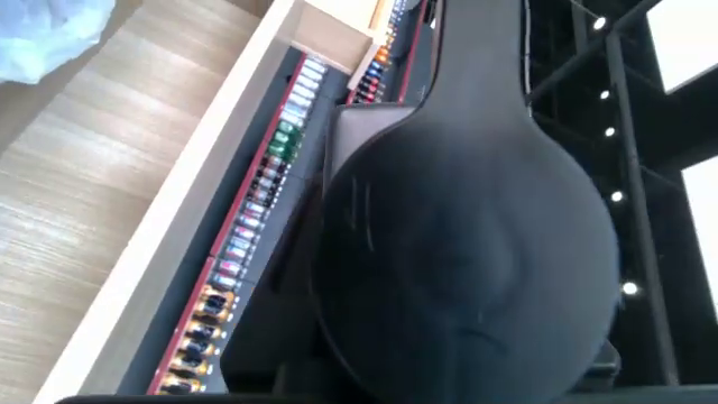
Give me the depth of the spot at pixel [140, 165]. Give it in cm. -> 55.8
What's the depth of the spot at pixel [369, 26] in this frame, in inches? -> 31.3
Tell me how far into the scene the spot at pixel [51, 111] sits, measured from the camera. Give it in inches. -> 21.3
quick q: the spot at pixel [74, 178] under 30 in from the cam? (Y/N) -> Y.
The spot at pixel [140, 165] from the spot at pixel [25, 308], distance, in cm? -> 23.1
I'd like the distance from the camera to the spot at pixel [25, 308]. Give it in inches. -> 16.9
